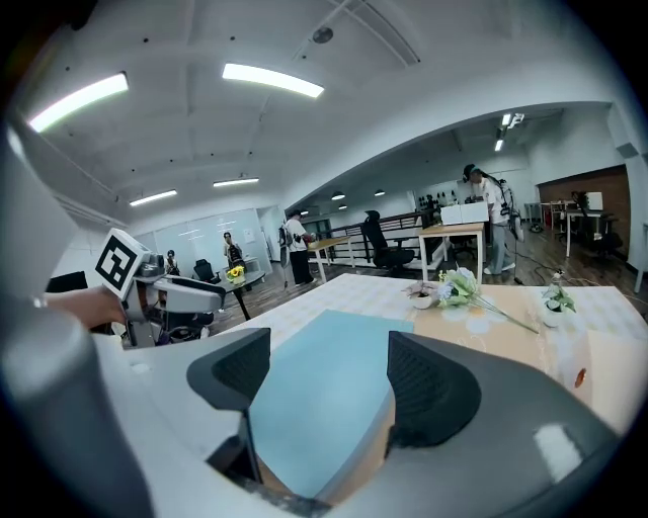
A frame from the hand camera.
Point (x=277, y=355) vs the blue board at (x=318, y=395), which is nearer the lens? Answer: Looks like the blue board at (x=318, y=395).
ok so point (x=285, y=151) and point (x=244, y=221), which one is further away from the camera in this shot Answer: Point (x=244, y=221).
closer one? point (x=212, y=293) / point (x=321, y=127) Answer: Point (x=212, y=293), I think.
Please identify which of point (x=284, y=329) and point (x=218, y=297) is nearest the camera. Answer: point (x=218, y=297)
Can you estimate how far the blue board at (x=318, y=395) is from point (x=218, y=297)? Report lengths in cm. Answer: Around 19.8 centimeters, point to point.
